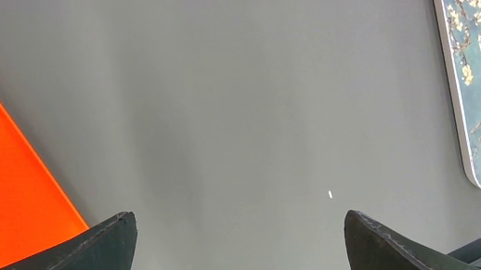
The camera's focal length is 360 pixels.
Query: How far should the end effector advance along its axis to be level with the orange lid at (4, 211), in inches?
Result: 2.3
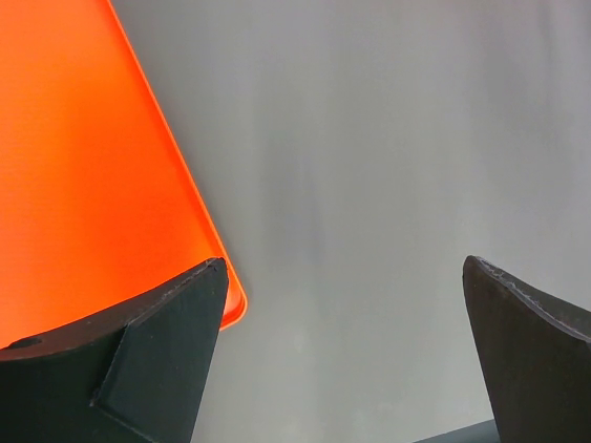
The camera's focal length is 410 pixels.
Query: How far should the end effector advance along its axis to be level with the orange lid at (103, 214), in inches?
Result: 3.6
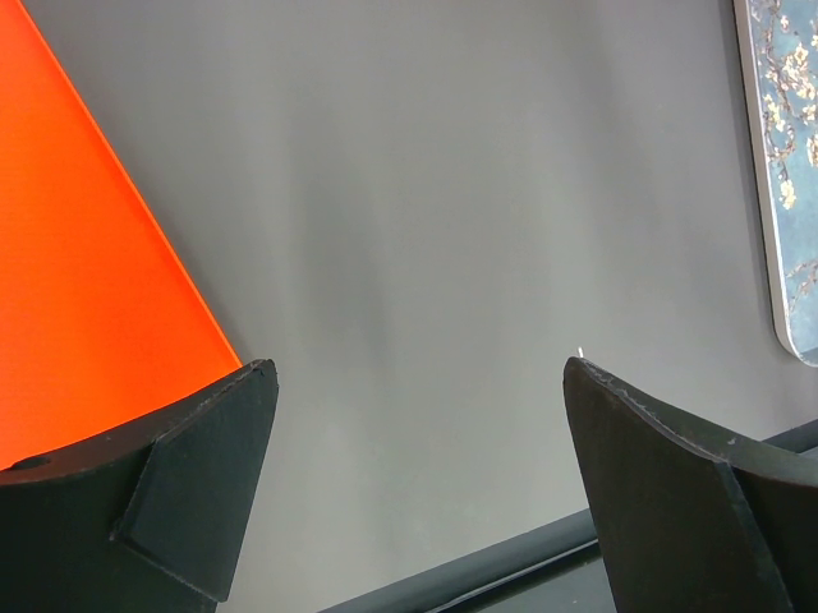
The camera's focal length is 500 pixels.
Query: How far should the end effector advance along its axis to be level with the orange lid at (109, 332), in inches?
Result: 2.7
